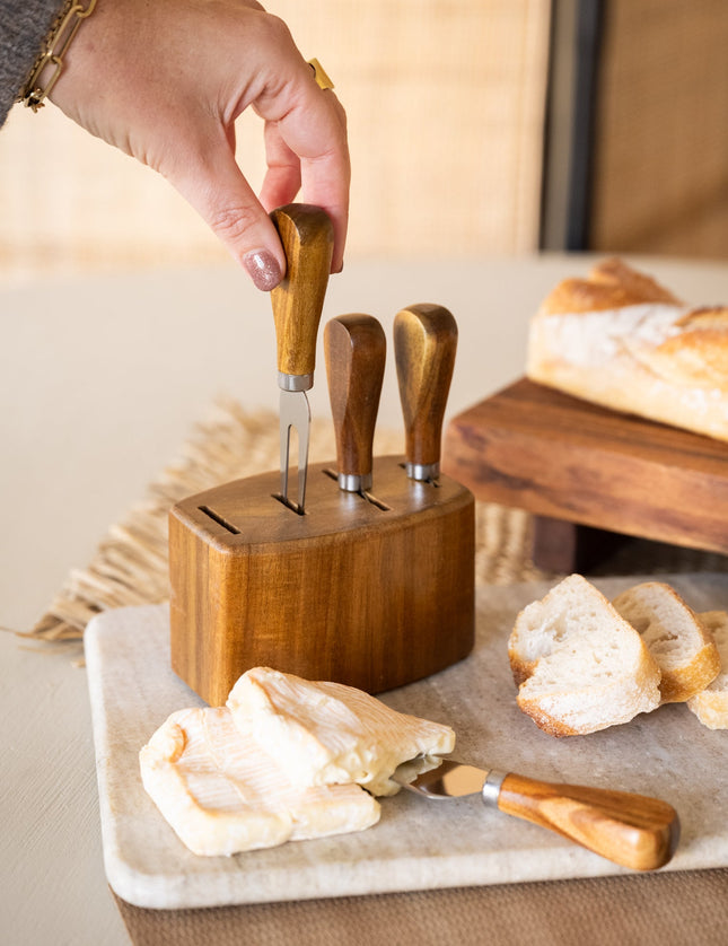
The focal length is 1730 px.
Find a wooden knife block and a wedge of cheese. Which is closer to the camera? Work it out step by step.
Wooden knife block: at (323, 580), depth ~ 72.1 cm
Wedge of cheese: at (239, 788), depth ~ 64.4 cm
Comparison: 64.4 < 72.1
Closer: wedge of cheese
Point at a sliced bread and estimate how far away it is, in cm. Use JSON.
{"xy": [580, 662], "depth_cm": 72.2}
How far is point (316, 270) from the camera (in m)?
0.722
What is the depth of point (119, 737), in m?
0.718
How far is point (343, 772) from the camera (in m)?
0.641
